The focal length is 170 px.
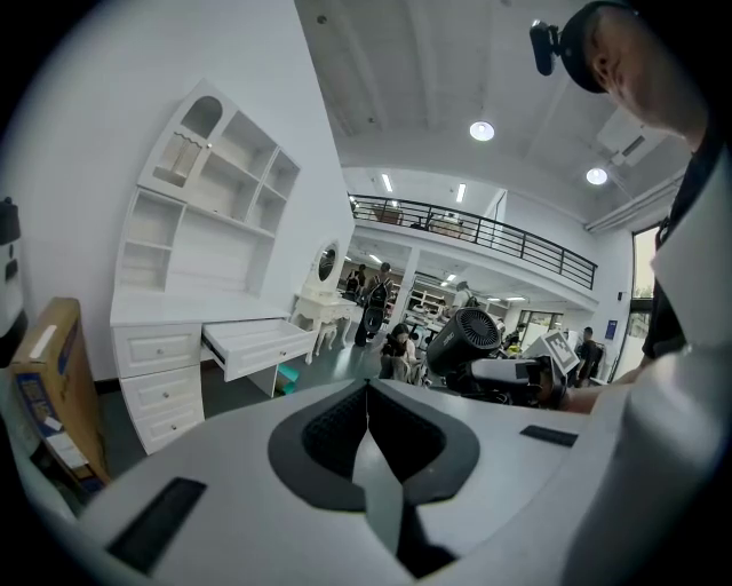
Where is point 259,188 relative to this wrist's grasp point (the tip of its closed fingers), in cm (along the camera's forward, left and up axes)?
(86.0, 73.7, 78.6)

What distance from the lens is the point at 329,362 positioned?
2.192 m

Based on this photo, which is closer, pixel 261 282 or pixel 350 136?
pixel 261 282

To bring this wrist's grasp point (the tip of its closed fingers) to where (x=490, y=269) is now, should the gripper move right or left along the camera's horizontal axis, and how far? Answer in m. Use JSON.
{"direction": "right", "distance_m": 3.073}

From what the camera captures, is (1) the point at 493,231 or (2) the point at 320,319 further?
(1) the point at 493,231

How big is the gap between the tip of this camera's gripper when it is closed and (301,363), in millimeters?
2091

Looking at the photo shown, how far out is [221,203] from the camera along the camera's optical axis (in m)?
0.936

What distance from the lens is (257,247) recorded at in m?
1.314

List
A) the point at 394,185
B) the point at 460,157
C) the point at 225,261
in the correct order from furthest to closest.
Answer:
the point at 394,185, the point at 460,157, the point at 225,261

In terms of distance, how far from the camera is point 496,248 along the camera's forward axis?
3.664 m

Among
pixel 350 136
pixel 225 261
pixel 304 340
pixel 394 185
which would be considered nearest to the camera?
pixel 304 340

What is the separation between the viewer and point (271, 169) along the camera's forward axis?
1.187 meters

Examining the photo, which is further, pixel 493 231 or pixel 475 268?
pixel 475 268

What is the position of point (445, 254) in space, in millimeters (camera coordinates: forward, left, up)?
(4078, -2030, 1008)

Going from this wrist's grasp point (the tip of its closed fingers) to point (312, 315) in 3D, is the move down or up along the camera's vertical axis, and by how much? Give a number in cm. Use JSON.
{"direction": "down", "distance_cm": 19.1}

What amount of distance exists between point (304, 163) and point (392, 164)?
405.8 centimetres

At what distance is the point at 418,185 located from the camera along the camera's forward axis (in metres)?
5.158

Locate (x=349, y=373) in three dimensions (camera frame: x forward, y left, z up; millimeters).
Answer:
(2076, 199, -1008)

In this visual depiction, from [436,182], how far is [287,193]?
17.768ft

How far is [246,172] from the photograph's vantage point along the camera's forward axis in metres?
0.835

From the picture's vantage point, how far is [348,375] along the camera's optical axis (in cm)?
202.1

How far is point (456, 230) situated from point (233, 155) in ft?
15.608

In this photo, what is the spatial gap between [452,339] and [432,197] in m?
6.488

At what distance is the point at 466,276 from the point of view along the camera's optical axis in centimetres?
524.3

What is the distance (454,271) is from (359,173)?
482.1 centimetres

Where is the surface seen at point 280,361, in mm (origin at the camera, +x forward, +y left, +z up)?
(820, 441, -349)

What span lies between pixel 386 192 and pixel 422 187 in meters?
1.324
